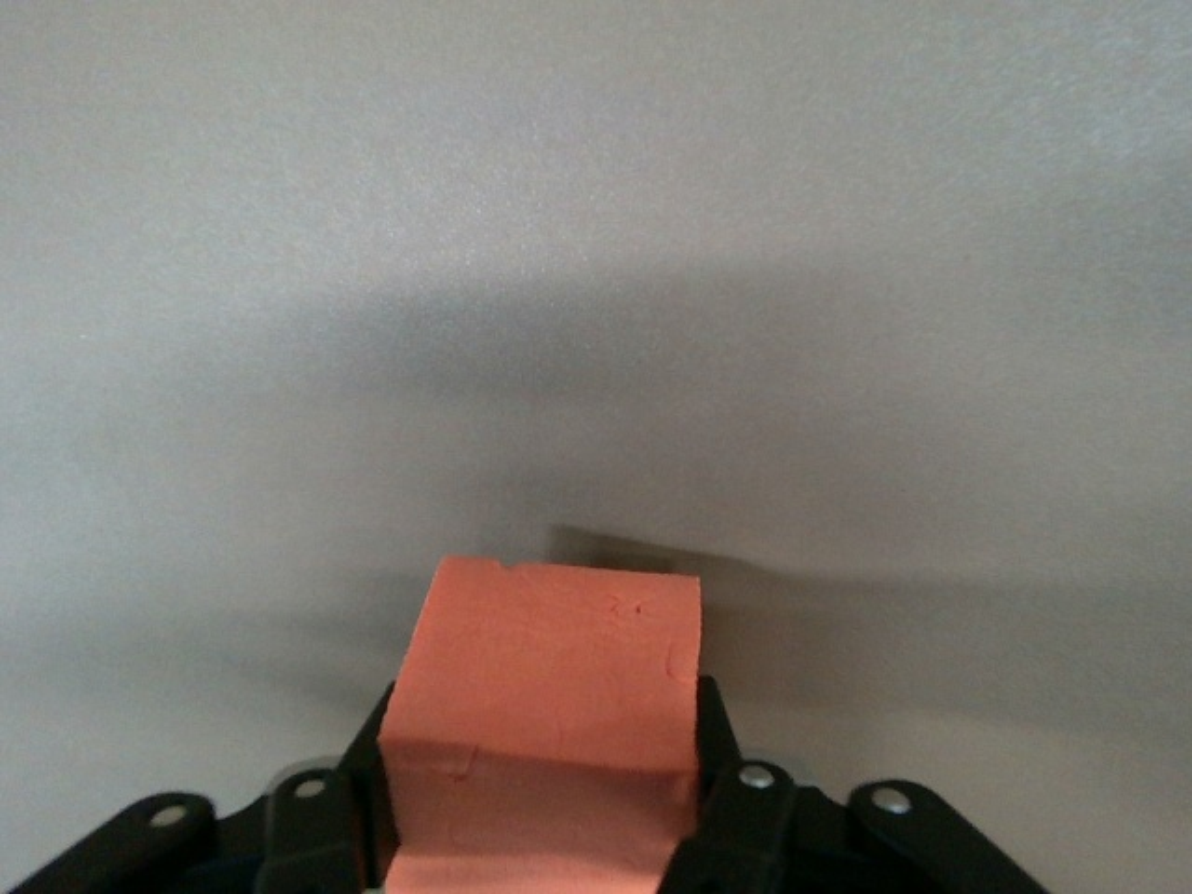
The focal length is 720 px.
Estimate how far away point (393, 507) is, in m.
0.186
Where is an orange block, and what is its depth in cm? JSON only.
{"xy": [541, 725], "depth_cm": 12.5}
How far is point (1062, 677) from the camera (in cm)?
15.4
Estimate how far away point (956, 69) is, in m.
0.131
